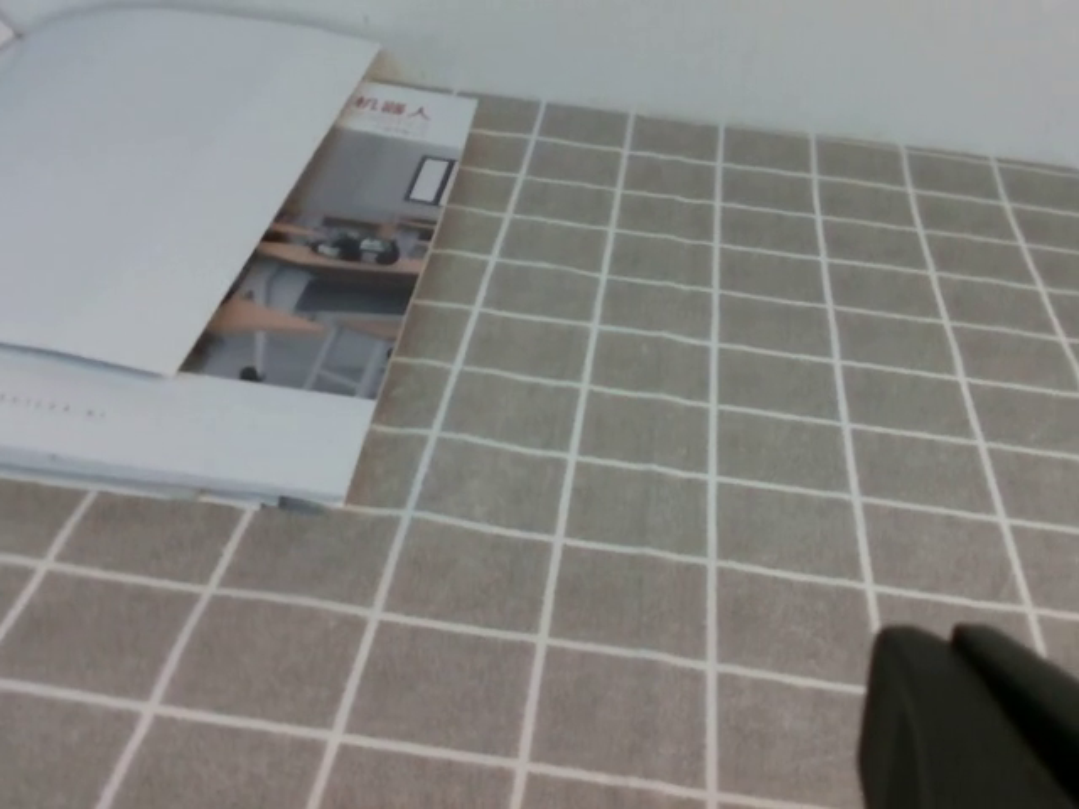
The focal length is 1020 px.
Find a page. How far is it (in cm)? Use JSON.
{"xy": [312, 312], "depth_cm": 37.7}
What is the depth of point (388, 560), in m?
0.30
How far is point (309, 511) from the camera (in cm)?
31.6
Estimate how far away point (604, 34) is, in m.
0.53
